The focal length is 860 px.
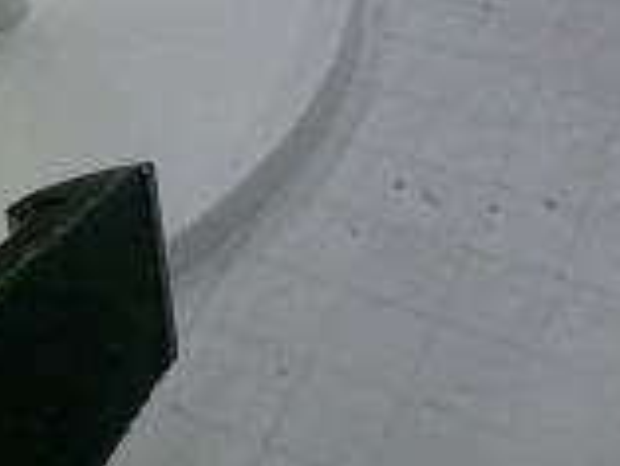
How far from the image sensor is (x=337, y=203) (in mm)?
223

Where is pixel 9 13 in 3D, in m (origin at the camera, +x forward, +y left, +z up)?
(0.262, 0.083, 0.063)

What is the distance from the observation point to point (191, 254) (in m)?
0.220

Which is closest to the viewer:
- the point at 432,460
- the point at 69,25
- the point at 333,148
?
the point at 432,460

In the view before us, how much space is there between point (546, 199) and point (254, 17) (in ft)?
0.327

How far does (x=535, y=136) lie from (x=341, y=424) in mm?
89

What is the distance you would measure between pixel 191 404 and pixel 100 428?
11.5cm

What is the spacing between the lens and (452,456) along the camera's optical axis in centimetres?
18.3

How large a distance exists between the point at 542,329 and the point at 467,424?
1.09 inches

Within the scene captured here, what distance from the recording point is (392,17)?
25.4 centimetres

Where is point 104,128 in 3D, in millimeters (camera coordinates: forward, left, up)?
(237, 52, 28)

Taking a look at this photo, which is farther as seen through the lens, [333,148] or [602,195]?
[333,148]

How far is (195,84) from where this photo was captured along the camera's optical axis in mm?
240

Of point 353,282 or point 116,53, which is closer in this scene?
point 353,282

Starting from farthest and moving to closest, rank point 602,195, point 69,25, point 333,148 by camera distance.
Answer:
point 69,25
point 333,148
point 602,195

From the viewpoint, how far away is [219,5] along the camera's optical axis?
255 millimetres

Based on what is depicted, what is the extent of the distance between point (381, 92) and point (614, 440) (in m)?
0.113

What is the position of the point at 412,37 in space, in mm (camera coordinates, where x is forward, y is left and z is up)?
(248, -30, 57)

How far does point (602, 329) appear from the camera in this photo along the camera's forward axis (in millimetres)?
190

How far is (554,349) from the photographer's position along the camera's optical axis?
7.49 inches

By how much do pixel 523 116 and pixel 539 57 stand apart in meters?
0.022

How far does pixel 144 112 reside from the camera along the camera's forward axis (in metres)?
0.237

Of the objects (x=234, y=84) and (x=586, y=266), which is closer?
(x=586, y=266)
